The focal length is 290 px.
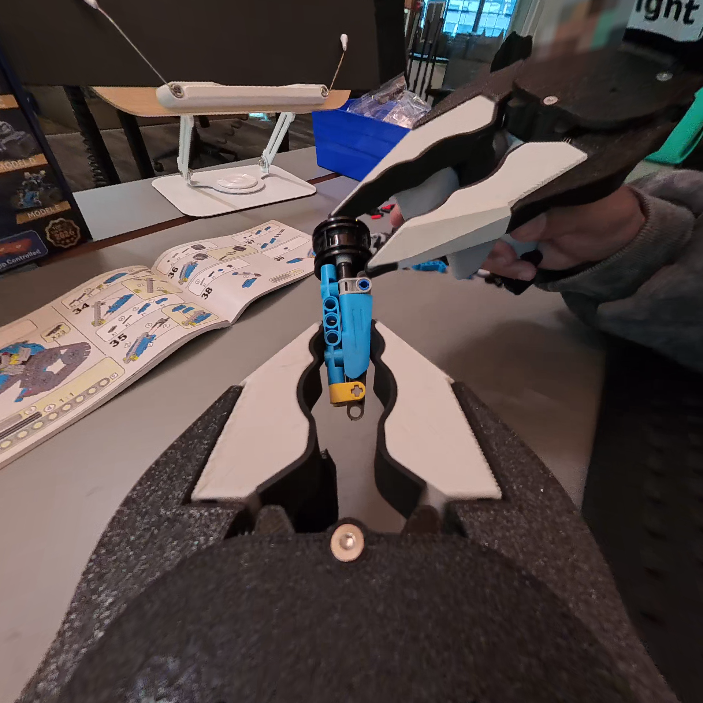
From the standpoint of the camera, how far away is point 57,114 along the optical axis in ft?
8.72

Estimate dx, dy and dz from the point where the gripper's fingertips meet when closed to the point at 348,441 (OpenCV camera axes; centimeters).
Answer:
(-0.2, 7.7, 5.2)

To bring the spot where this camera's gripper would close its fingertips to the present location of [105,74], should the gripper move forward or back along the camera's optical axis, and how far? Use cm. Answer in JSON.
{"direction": "forward", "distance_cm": 12.4}

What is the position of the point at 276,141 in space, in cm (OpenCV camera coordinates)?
(-12.2, -34.0, 47.7)

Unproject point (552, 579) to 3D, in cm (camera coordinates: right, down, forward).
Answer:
(3.4, 3.9, 5.1)

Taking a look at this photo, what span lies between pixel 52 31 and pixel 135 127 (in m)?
1.75

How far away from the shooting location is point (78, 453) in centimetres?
18.2

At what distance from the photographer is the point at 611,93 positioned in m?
0.13

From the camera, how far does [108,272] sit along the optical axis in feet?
0.92

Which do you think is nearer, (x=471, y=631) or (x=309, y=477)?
(x=471, y=631)

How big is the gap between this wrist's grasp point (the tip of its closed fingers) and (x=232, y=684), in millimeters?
129

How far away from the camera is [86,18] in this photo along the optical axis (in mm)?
259

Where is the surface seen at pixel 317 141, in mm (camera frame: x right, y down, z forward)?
(-65, -410, 576)

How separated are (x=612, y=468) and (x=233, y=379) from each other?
0.27m

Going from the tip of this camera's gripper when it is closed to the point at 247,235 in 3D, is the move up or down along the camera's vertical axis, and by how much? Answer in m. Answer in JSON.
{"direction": "up", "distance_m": 0.136}

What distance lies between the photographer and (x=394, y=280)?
347mm

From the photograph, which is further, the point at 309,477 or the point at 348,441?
the point at 348,441

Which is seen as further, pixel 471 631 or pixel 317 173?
pixel 317 173

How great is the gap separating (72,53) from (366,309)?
14.74 inches

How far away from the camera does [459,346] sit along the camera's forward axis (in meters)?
0.28

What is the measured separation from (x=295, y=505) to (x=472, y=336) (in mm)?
261

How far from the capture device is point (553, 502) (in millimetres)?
62

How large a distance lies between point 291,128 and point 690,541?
13.214 ft

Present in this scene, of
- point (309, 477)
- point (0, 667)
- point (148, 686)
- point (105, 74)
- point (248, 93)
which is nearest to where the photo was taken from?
point (148, 686)

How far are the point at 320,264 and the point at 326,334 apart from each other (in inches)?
1.55

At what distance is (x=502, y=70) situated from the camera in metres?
0.16

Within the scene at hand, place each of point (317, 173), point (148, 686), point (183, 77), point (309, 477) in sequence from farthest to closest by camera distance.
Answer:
1. point (317, 173)
2. point (183, 77)
3. point (309, 477)
4. point (148, 686)
